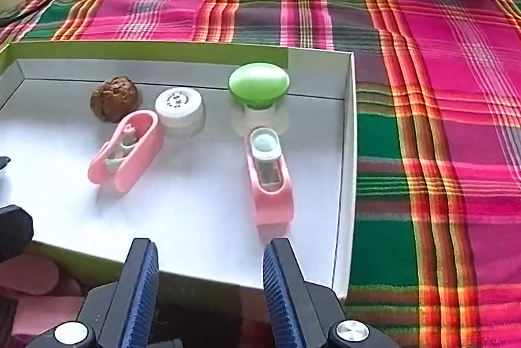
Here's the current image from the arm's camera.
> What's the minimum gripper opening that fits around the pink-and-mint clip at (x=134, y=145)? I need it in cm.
2.5 cm.
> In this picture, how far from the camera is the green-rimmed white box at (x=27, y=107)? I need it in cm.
28.2 cm.
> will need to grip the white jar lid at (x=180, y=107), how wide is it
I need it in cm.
2.7 cm.
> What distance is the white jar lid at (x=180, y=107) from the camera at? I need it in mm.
233 mm.
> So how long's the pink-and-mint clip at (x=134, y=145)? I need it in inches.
1.8 in.
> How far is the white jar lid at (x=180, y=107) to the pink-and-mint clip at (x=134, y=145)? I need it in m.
0.033 m.
